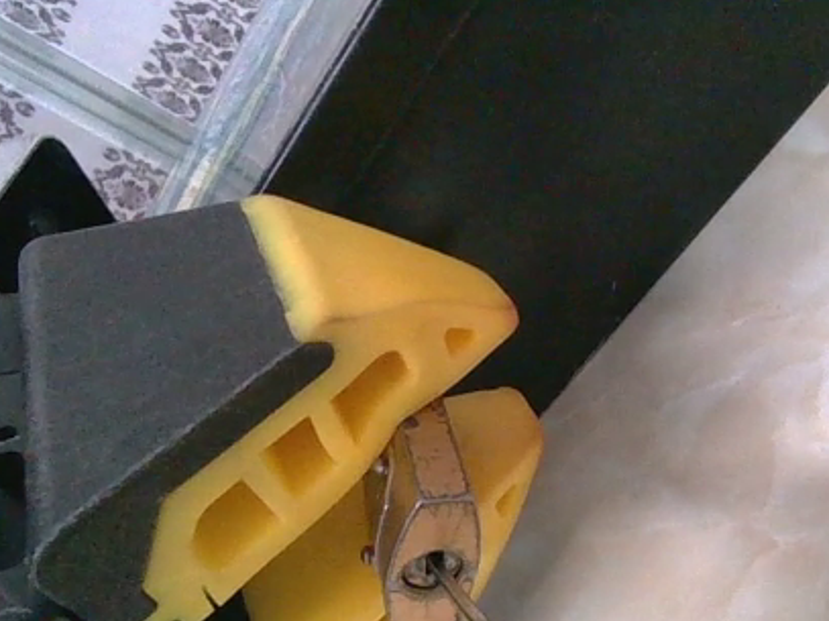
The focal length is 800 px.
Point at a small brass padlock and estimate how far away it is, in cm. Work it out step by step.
Location: (416, 499)
Endpoints: (377, 520), (479, 520)
Size in the image = 479 - 377 = 102 px
Real size ≈ 1.5 cm
Depth = focal length × real size / size in the image = 800 × 1.5 / 102 = 11.8 cm
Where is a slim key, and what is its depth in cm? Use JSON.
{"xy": [467, 611], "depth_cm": 11.3}
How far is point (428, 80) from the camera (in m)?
0.139
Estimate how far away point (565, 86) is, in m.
0.148
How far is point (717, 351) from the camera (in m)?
0.161
